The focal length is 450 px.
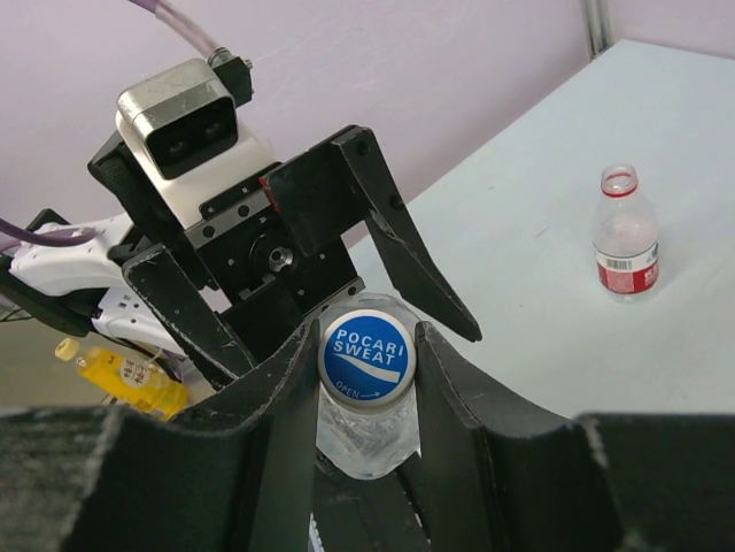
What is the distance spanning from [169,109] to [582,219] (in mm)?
571

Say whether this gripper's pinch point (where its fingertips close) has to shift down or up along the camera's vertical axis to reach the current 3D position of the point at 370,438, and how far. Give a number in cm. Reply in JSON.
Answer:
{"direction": "down", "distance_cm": 4.3}

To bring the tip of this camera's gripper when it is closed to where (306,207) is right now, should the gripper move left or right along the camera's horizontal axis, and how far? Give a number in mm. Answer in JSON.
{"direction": "left", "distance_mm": 33}

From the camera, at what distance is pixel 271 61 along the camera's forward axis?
65.6 cm

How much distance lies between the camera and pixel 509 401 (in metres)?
0.08

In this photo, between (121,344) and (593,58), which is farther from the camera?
(593,58)

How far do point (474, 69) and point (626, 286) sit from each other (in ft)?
1.60

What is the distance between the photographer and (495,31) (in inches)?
29.85

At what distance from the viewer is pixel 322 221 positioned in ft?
0.79

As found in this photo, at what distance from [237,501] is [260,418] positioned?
14mm

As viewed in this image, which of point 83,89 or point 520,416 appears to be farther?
point 83,89

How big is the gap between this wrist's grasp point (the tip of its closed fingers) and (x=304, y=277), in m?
0.12

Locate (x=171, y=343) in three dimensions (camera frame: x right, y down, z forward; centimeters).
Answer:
(-23.2, 7.5, 51.6)

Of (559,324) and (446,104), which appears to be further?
(446,104)

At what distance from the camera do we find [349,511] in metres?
0.54

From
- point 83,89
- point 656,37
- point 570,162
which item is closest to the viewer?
point 83,89

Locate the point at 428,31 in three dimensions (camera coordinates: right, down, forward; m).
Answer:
(0.091, -0.397, 0.718)

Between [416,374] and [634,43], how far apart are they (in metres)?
0.89

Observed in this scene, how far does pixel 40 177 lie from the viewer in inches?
24.34

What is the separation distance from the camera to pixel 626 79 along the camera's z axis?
2.400 feet

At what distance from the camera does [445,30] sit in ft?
2.38

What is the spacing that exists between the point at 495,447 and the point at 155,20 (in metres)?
0.69

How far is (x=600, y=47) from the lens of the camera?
0.83 m

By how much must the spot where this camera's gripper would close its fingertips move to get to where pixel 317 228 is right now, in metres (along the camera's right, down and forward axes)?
(-0.028, -0.044, 0.091)

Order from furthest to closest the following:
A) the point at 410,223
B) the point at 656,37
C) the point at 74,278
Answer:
1. the point at 656,37
2. the point at 74,278
3. the point at 410,223

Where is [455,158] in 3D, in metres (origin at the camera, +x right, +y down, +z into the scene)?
(0.161, -0.234, 0.874)

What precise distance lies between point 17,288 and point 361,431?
17.89 inches
